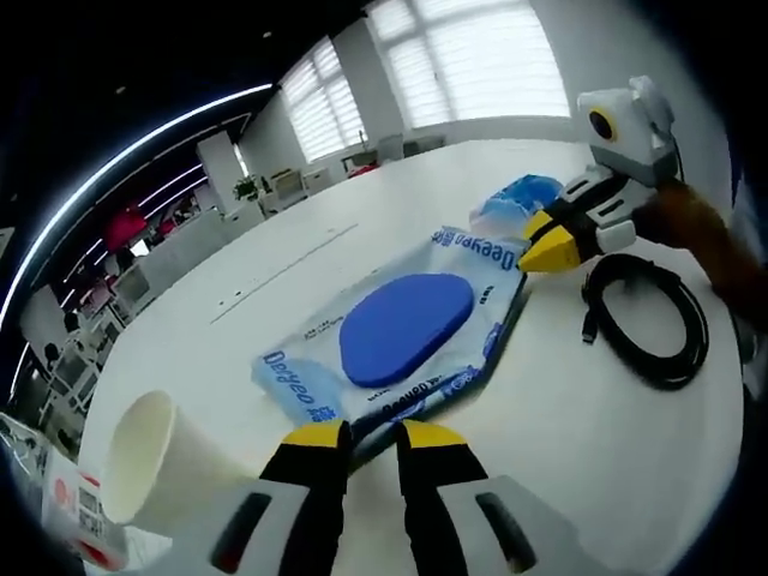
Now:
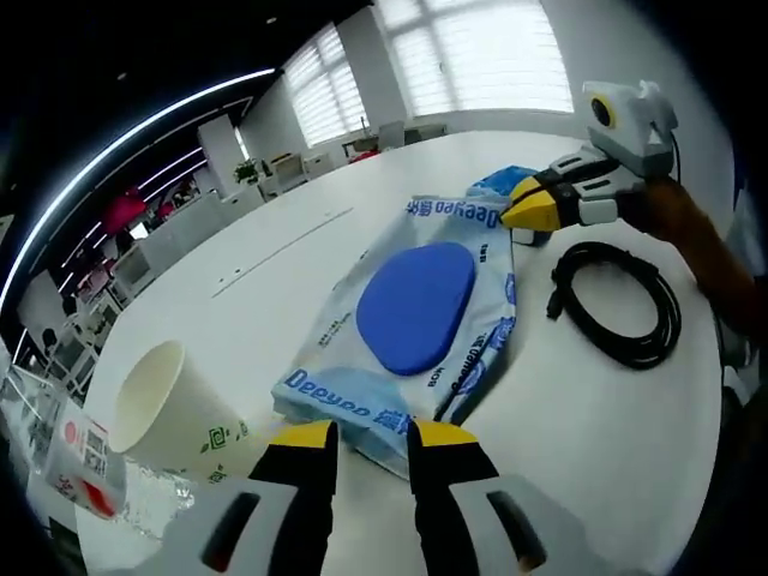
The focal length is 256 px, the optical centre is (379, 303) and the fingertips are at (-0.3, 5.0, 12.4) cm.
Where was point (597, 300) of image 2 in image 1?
[628, 318]
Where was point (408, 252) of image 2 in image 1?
[413, 276]
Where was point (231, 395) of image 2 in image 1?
[230, 442]
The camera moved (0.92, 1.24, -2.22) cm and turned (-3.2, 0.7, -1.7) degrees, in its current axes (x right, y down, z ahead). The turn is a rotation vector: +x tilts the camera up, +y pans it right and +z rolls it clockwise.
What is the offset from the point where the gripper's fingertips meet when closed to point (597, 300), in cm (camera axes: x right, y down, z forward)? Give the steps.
Same point in image 1: (628, 318)
Lens distortion: too large to triangulate
Depth ~ 14.9 cm
Right of the camera ~ 17.4 cm
Down from the camera ~ -0.2 cm
From the fingertips = (right, down, depth) - fingertips = (17.4, -0.2, 14.9) - (-0.3, 5.0, 12.4) = (17.7, -5.2, 2.5) cm
Between the fingers? no
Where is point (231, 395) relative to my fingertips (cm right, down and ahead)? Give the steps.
Same point in image 1: (230, 442)
Lens distortion: too large to triangulate
Depth ~ 17.7 cm
Right of the camera ~ -12.4 cm
Down from the camera ~ 7.7 cm
From the fingertips = (right, down, depth) - fingertips = (-12.4, 7.7, 17.7) - (-0.3, 5.0, 12.4) = (-12.1, 2.7, 5.3) cm
Between the fingers? no
